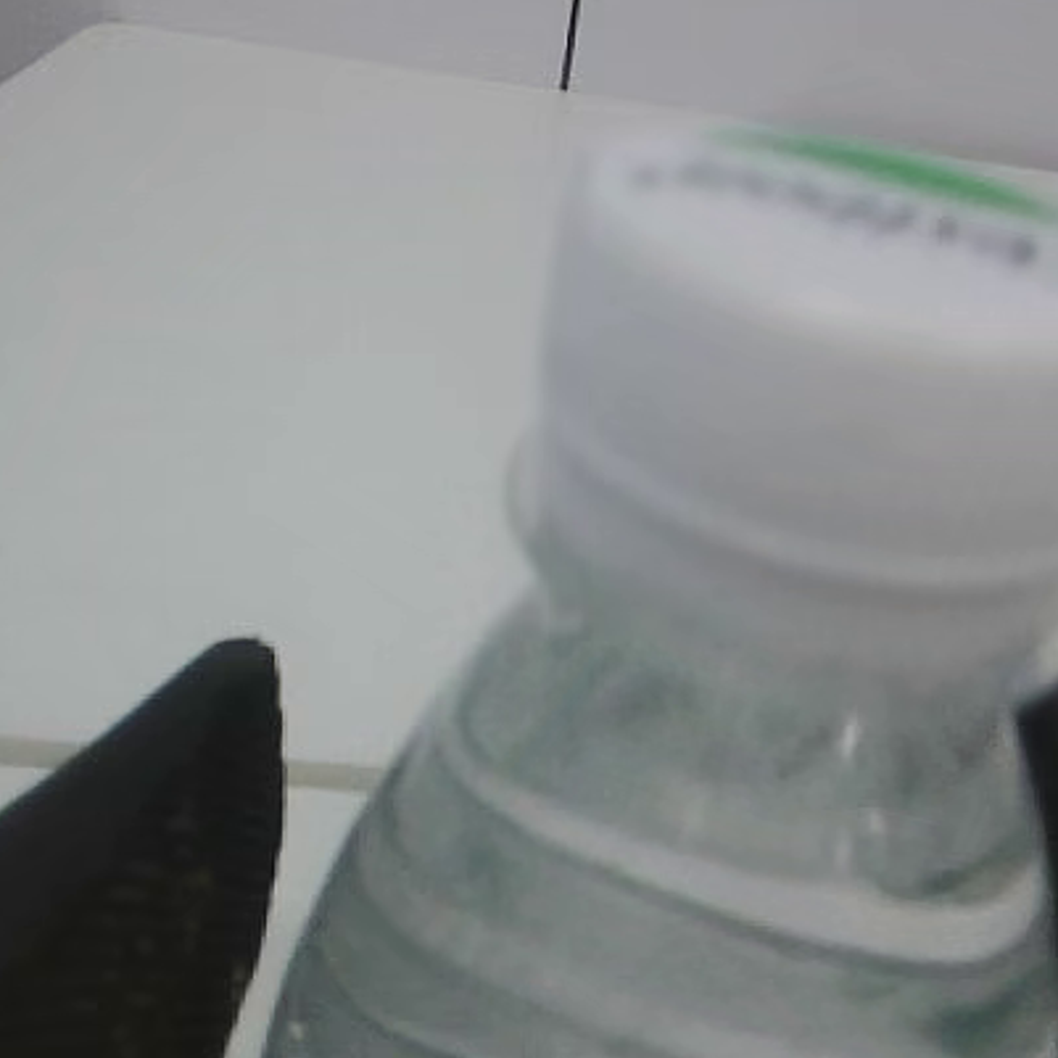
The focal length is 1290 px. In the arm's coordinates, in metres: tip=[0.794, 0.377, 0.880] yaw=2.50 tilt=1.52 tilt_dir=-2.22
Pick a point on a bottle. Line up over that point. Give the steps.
Bottle: pixel (800, 621)
Spot straight below the gripper: below the picture
Error right in the picture: about 0.071 m
Error up in the picture: about 0.194 m
Picture right, in the arm's axes = (cos(yaw), sin(yaw)) = (cos(2.50), sin(2.50)) = (-0.801, 0.598)
Picture up, in the arm's axes = (-sin(yaw), cos(yaw)) = (-0.598, -0.801)
Move = error right * picture right + error up * picture up = 0.071 * (-0.801, 0.598) + 0.194 * (-0.598, -0.801) = (-0.173, -0.113) m
Target = tip + move = (0.794, 0.377) + (-0.173, -0.113) = (0.621, 0.264) m
Length of the move = sqrt((-0.173)^2 + (-0.113)^2) = 0.207 m
Already lined up (within 0.02 m)? 0.207 >= 0.02, so no
